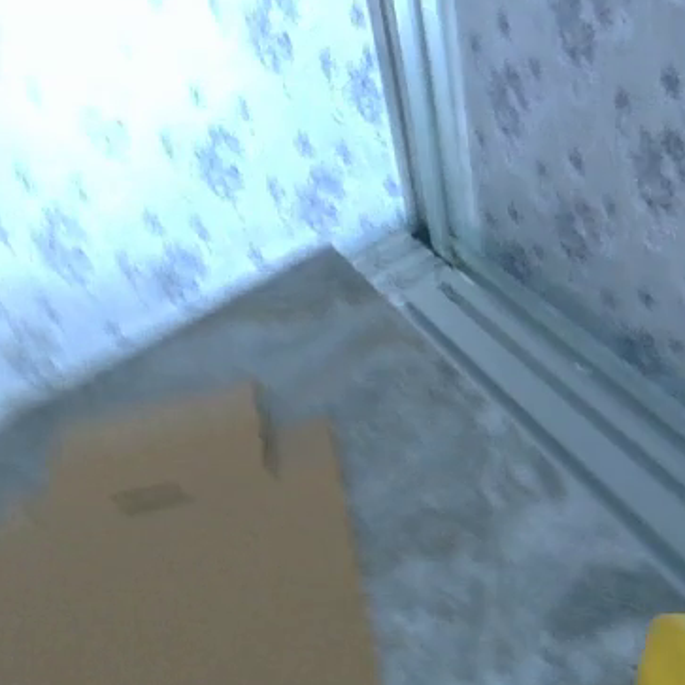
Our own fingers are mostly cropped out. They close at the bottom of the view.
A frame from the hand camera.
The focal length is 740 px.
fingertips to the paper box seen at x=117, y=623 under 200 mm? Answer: no
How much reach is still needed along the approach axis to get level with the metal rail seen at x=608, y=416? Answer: 29.3 cm
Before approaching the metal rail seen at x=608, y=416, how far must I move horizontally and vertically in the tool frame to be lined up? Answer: 18.9 cm right and 12.3 cm down
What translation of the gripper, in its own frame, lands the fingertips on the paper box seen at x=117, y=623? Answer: 8.0 cm left, 21.0 cm down and 22.6 cm forward
